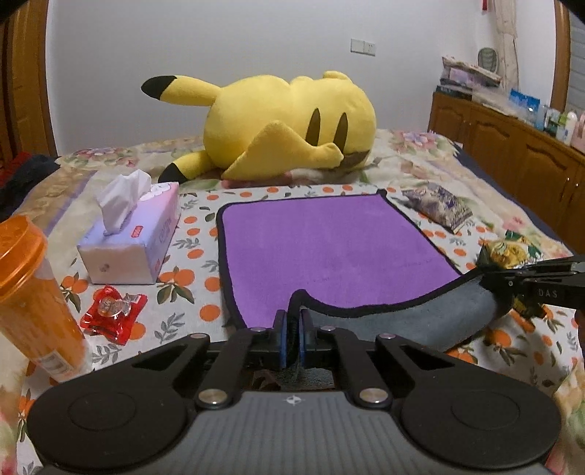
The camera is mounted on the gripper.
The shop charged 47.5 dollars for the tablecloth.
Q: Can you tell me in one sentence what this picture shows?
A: Black gripper jaws reach over a table with a flowery tablecloth, where a grey cloth, a flat purple cloth, a yellow plush toy, a tissue box and some small packets are laid out.
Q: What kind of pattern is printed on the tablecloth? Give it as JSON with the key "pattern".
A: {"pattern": "floral"}
Q: Give me the depth of pixel x=265, y=134. Report lengths in centimeters.
A: ~43.0 centimeters.
Q: From the camera, how far is pixel x=496, y=101, in centimeters?
A: ~105.7 centimeters.
Q: I need to know if the tissue box at pixel x=135, y=238 is closer than 10 centimeters to the camera. Return a boolean.
A: False
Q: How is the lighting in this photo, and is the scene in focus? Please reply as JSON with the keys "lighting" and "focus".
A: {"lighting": "bright and fairly even", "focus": "mostly sharp"}
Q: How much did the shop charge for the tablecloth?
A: The shop charged 47.5 dollars for it.
Q: Give the depth of the red candy packet at pixel x=113, y=314 relative to the camera. Report lengths in centimeters.
A: ~21.3 centimeters.
